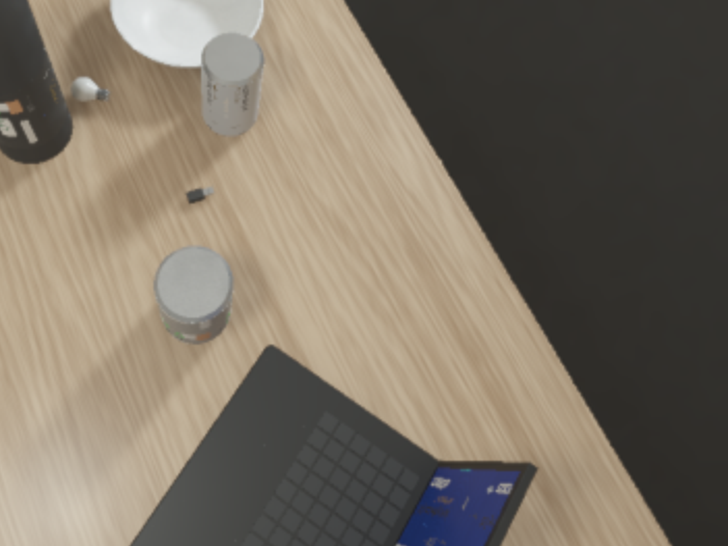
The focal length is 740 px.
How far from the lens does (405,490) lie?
2.499ft

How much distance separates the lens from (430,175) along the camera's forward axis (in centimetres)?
87.8

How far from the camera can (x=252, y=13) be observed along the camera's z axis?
86.0 centimetres

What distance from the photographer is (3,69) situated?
610 mm

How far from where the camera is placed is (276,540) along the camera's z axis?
72.4cm

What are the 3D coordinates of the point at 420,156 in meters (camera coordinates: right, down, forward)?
(0.066, -0.139, 0.883)

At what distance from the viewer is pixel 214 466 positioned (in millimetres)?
732

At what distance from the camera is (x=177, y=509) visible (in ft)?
2.344

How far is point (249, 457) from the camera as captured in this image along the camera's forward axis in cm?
74.0

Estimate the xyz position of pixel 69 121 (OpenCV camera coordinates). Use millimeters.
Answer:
(-330, -168, 788)

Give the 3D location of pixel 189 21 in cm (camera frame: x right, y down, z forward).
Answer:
(-21.4, -31.0, 87.2)

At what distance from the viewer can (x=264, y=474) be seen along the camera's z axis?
29.10 inches
